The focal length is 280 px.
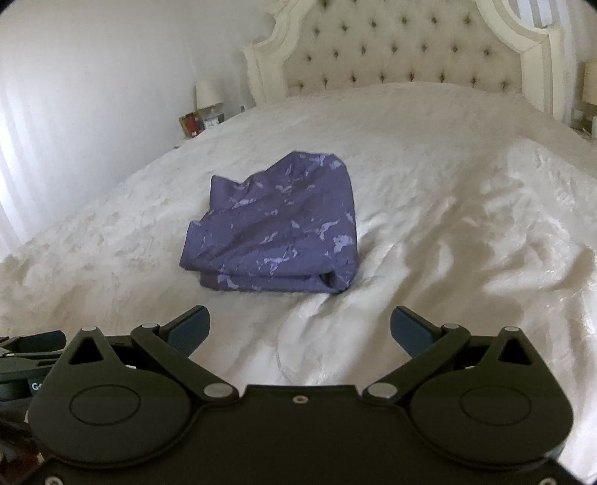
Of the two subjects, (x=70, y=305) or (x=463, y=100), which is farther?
(x=463, y=100)

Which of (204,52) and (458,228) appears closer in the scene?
(458,228)

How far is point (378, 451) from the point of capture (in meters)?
0.04

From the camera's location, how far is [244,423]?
0.155ft

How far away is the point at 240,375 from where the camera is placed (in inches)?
9.61

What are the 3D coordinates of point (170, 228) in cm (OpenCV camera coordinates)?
(-28.8, -4.4, 55.9)

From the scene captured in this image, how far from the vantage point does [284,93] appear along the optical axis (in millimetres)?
1436

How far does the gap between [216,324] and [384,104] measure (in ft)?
3.53

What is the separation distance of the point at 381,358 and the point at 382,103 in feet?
3.58

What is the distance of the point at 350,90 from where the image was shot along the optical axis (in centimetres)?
123.8

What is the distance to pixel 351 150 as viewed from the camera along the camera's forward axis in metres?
0.75

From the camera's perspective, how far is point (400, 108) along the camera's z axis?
3.107 ft

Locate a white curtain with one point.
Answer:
(22,149)

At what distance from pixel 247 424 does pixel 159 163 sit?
117.2 cm

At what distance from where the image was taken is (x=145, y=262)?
46.4cm

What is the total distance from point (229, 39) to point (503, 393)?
198.8 cm

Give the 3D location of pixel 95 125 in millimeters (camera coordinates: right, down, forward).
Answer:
(-1199, -710, 1165)

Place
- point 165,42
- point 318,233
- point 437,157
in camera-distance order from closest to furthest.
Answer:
point 318,233, point 437,157, point 165,42
